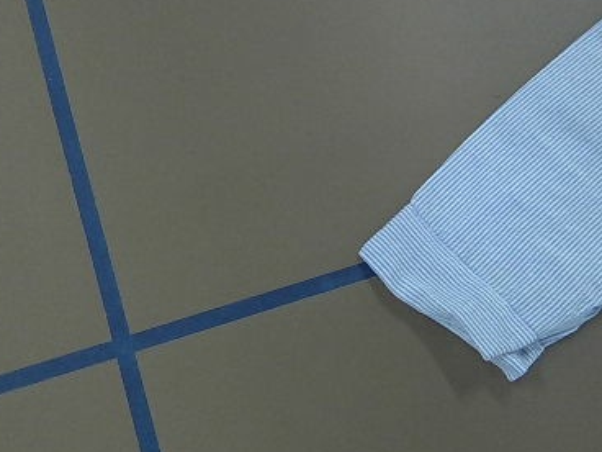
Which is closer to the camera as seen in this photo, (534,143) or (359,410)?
(359,410)

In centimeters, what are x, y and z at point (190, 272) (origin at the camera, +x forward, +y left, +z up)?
(44.0, 6.3, -2.7)

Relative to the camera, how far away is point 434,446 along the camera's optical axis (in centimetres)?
42.5

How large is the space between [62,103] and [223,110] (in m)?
0.094

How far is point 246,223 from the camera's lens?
447mm

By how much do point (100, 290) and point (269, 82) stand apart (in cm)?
15.7

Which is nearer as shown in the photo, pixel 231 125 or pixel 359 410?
pixel 359 410

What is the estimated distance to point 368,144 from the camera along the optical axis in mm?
459

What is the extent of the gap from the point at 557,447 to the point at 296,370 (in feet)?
0.504

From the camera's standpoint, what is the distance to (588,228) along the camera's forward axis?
0.450 metres

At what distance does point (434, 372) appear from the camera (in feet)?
1.422

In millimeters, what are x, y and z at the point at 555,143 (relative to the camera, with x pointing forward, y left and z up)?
(461, -157, 51)

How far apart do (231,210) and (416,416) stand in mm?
158

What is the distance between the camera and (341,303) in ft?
1.442

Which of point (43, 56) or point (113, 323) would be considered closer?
point (113, 323)

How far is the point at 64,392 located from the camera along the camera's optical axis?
0.424 meters

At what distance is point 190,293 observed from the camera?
1.435 ft

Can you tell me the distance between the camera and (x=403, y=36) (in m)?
0.475

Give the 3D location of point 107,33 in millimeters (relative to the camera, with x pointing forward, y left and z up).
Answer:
(467, 118, 117)

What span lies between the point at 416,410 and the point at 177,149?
204mm

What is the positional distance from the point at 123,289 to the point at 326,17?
20.7 centimetres
